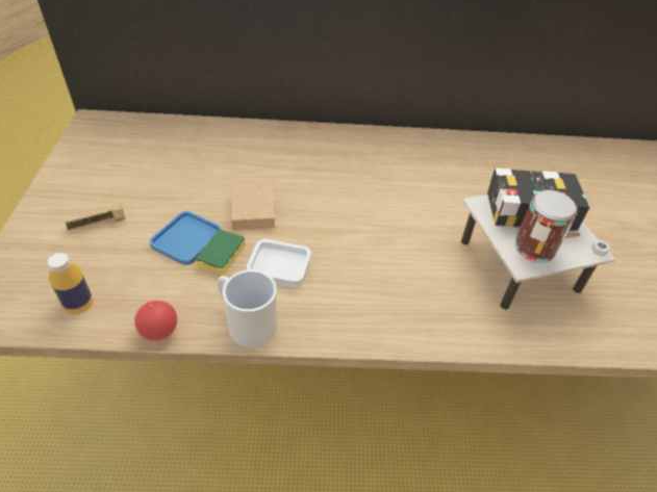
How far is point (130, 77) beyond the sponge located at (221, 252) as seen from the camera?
28.8 cm
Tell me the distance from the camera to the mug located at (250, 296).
94.8 cm
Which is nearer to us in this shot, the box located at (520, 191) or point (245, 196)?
the box located at (520, 191)
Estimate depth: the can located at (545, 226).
87.1 cm
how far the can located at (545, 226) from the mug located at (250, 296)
51.2 cm
